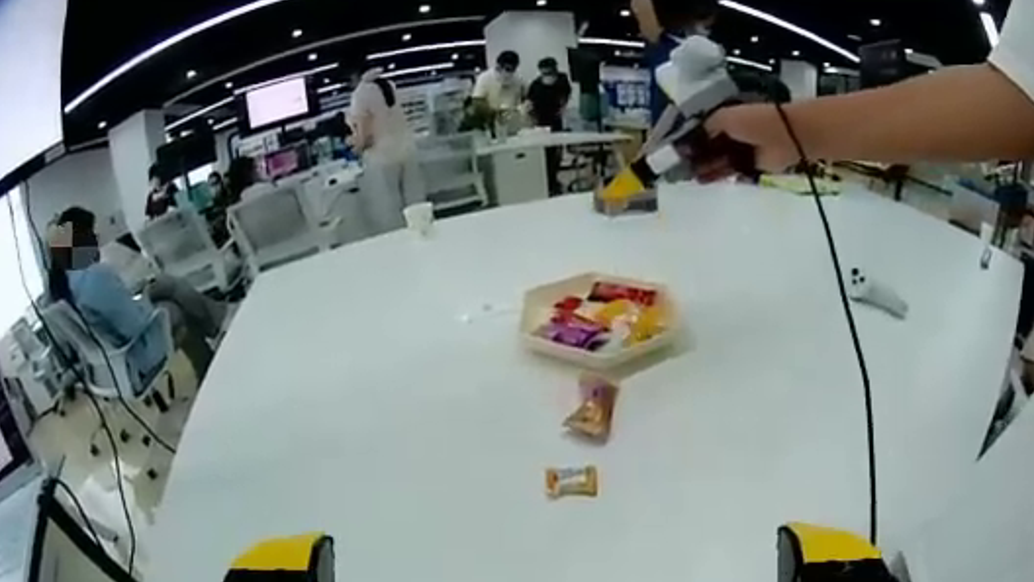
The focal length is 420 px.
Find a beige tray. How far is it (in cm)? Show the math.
Pixel: (539, 300)
Opposite edges: (524, 309), (677, 334)
Size in pixels = sqrt((677 - 524)**2 + (334 - 309)**2) = 155 px
Real size ~ 20.3 cm
Distance = focal length * real size / size in pixels = 420 * 20.3 / 155 = 55.0 cm
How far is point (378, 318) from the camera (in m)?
0.611
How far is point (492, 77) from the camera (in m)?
3.447
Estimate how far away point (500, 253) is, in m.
0.801
